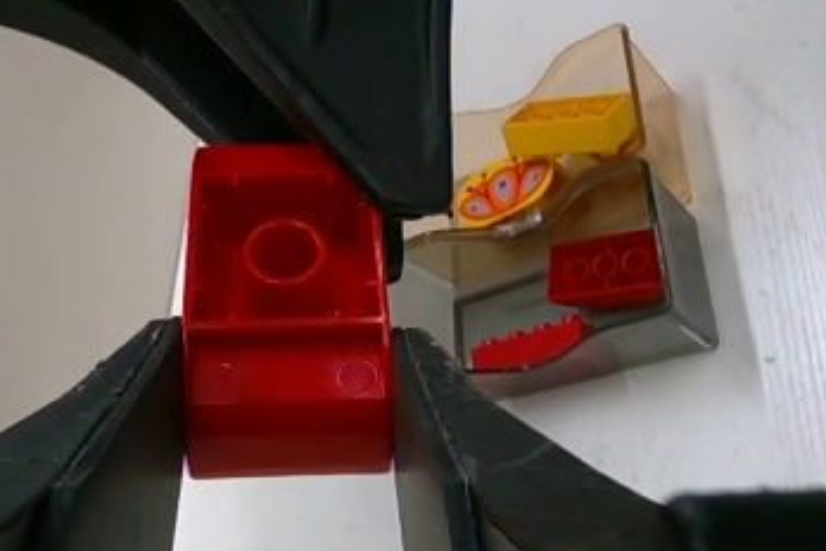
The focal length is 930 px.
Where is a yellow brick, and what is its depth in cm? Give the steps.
Pixel: (577, 124)
Edge pixels: (504, 124), (634, 124)
Apparent size = 634 - 504 = 130 px
True size: about 6.7 cm
Distance = focal length * true size / apparent size = 930 * 6.7 / 130 = 47.9 cm
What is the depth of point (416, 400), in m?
0.11
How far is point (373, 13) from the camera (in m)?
0.16
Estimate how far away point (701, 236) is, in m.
0.46
